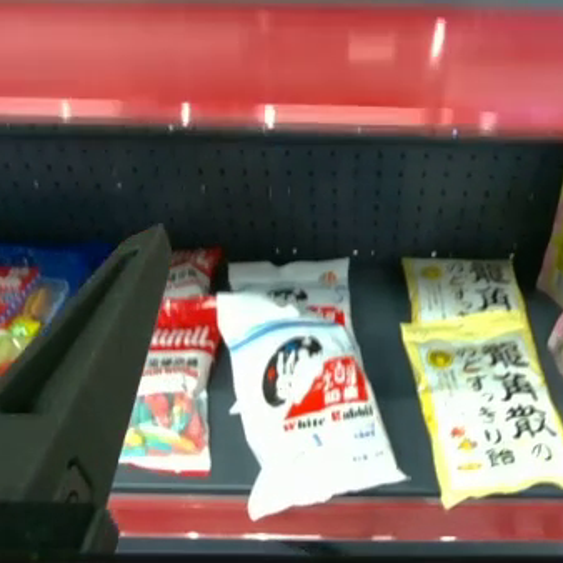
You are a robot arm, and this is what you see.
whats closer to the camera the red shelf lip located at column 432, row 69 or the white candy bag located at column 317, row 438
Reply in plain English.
Of the red shelf lip located at column 432, row 69 and the white candy bag located at column 317, row 438, the lower depth value goes to the red shelf lip.
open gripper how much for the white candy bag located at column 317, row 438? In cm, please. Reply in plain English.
The span of the white candy bag located at column 317, row 438 from edge to edge is 10.4 cm.
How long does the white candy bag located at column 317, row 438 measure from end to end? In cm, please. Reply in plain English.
Measured along its longest side, the white candy bag located at column 317, row 438 is about 15.7 cm.
